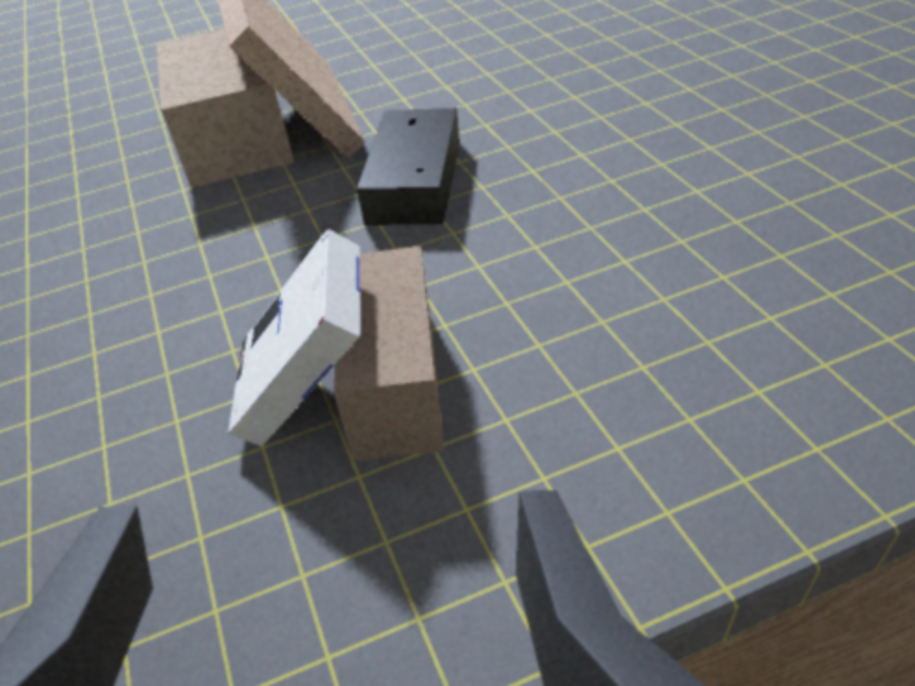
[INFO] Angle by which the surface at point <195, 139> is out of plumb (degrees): 0
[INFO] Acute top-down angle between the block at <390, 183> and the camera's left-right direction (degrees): 84
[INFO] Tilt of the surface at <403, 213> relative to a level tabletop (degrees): 90
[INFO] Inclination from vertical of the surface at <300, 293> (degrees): 43
